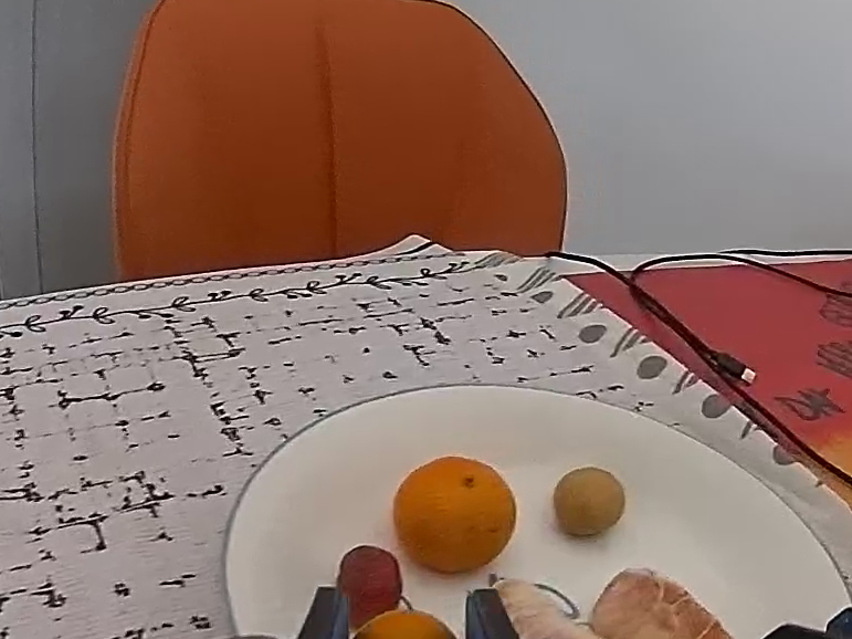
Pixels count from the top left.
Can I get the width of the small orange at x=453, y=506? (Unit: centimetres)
4.1 centimetres.

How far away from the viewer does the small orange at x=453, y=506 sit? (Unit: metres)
0.268 metres.

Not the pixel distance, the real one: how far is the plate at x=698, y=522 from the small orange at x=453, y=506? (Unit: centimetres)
10.2 centimetres.

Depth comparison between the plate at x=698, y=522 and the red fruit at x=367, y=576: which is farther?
The plate.

